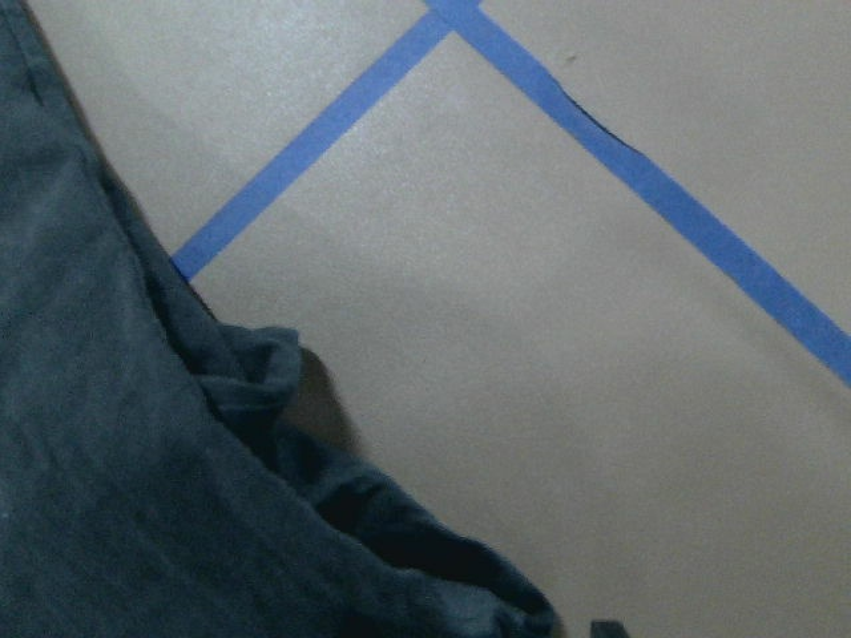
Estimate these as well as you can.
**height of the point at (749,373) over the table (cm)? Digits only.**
0.0

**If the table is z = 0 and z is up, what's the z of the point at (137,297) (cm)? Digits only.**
2.7

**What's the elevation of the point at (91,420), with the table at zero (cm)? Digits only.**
3.1

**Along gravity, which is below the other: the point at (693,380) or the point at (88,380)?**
point at (693,380)

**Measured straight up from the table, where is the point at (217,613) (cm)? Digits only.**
2.2

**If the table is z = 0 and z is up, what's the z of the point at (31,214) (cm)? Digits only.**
2.6

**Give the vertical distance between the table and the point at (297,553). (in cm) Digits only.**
2.4

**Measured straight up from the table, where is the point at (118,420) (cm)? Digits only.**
3.0

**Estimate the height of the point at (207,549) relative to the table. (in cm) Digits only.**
2.5

